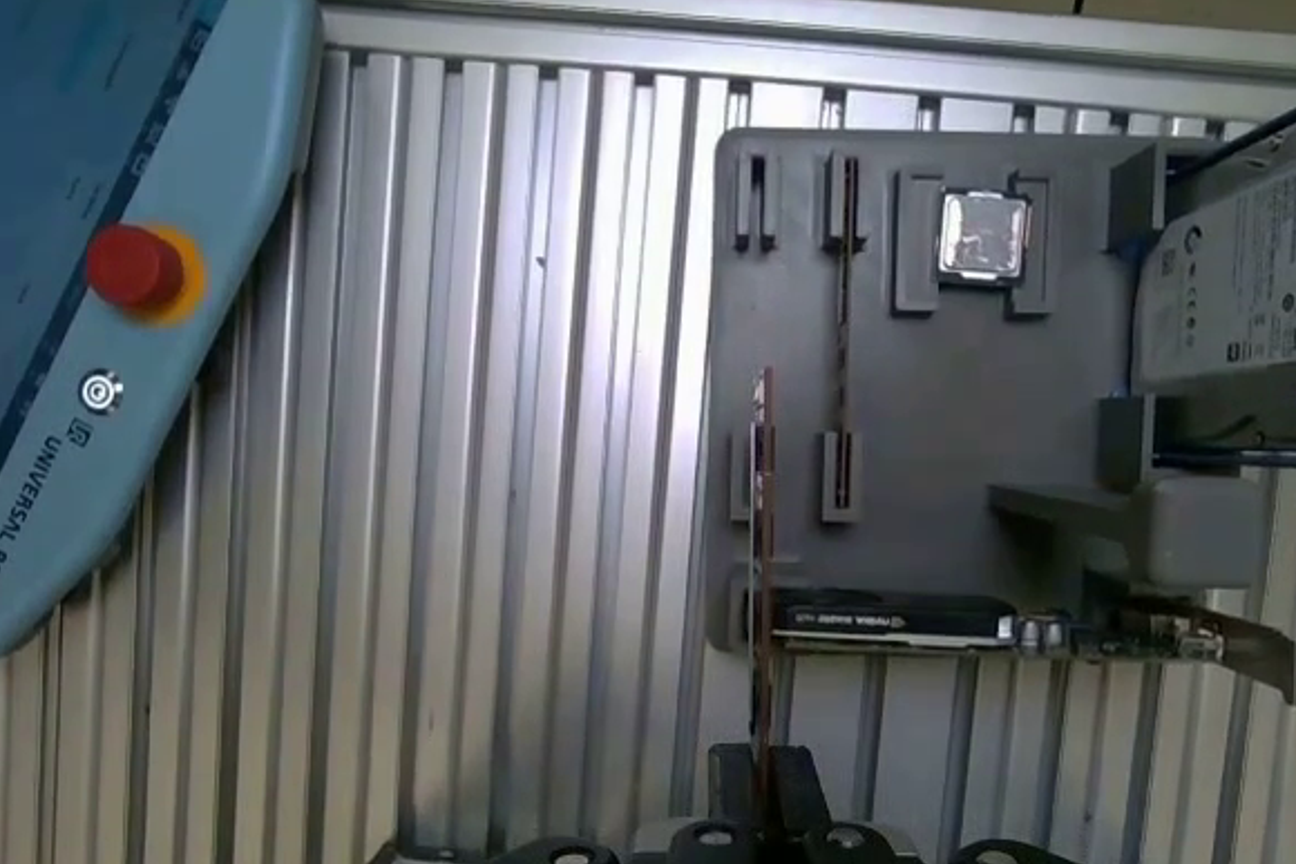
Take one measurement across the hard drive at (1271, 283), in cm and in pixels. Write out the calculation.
True size ≈ 10.0 cm
Edges: (1271, 137), (1271, 452)
Size in the image = 452 - 137 = 315 px
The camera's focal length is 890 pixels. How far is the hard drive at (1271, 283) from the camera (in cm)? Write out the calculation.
Distance = focal length · true size / size in the image = 890 · 10.0 / 315 = 28.3 cm
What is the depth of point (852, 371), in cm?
36.2
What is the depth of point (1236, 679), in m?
0.377
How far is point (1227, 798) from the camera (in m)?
0.379
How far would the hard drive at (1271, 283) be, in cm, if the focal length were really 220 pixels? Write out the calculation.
Distance = focal length · true size / size in the image = 220 · 10.0 / 315 = 7.0 cm
